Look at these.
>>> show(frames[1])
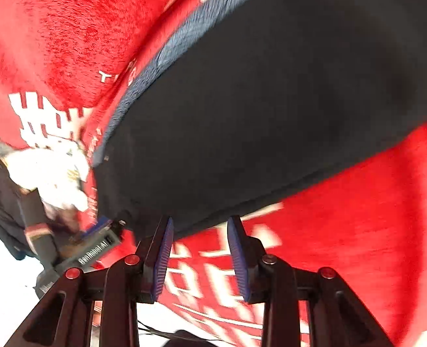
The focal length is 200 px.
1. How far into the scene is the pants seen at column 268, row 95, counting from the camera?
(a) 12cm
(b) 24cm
a
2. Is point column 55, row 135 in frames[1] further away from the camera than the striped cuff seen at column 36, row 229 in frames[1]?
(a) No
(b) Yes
b
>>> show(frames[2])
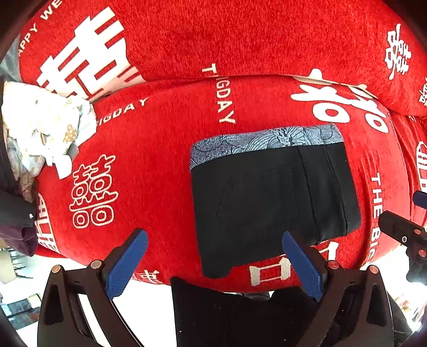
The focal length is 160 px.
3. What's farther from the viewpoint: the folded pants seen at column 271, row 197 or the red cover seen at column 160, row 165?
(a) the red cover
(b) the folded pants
a
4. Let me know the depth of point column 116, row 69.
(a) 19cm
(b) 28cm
b
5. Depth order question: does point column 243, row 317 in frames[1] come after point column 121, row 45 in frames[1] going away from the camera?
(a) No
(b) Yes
a
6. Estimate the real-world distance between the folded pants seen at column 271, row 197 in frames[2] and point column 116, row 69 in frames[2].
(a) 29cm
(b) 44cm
b
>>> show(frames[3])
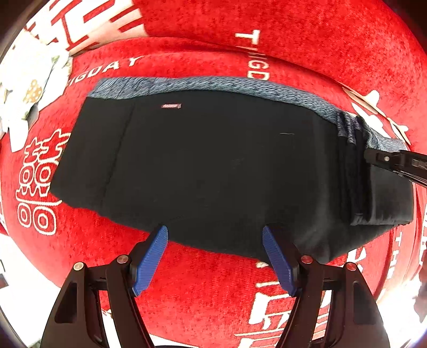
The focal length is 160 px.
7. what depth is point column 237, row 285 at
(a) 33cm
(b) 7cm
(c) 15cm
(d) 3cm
c
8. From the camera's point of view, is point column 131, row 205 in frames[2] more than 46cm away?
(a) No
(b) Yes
a
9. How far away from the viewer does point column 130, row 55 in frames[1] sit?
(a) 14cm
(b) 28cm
b
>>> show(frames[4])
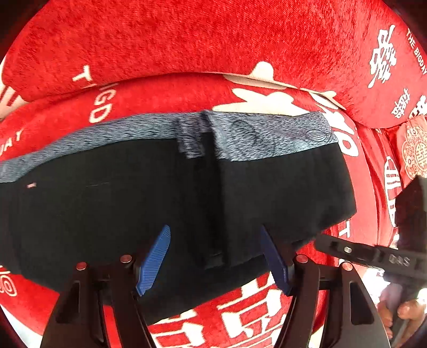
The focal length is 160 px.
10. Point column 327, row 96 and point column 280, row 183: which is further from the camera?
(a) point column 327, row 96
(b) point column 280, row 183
a
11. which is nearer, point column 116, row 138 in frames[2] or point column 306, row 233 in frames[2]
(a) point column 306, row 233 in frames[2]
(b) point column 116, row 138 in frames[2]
a
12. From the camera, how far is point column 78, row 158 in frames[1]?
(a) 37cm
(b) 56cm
b
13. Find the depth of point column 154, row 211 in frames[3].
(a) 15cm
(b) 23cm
a
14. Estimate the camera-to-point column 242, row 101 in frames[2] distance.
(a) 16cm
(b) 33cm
b
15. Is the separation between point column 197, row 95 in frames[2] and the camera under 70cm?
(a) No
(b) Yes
b
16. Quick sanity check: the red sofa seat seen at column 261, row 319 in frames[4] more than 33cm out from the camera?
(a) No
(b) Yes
a
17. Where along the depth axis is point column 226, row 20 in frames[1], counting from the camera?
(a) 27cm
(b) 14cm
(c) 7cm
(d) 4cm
b
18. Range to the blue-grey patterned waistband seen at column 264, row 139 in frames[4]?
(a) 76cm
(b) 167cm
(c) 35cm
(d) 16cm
d
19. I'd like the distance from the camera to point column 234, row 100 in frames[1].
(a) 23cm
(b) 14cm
b
